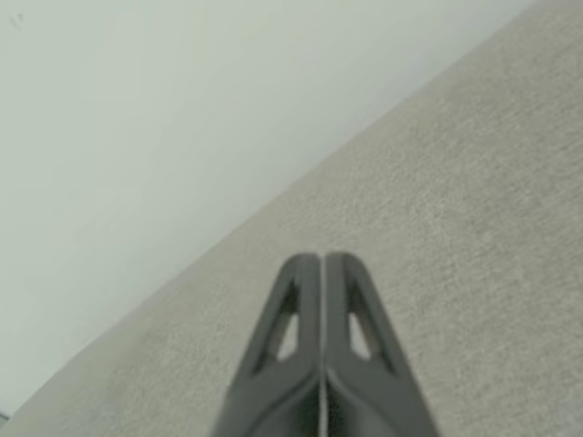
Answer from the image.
For this image, determine the depth of the point at (x=4, y=110).
Options: 1768mm | 1162mm | 763mm | 502mm
Answer:
763mm
How far into the scene is the point at (x=476, y=52), counting from the camera?
Options: 461mm | 250mm
Answer:
461mm
is the point at (x=441, y=271) behind the point at (x=316, y=108) depth-wise
Options: No | Yes
Answer:
No
